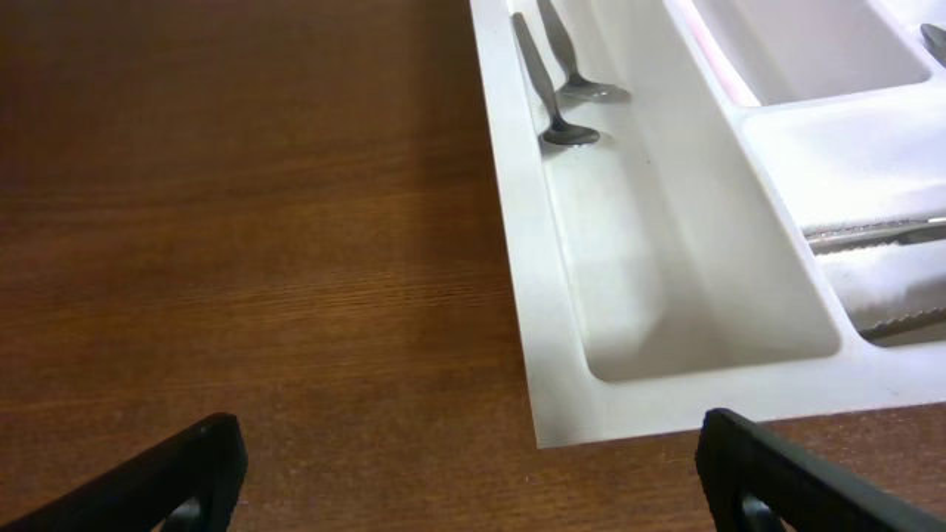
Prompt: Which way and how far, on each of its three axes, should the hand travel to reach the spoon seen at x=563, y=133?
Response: The move is 46 mm right, 25 mm up and 184 mm forward.

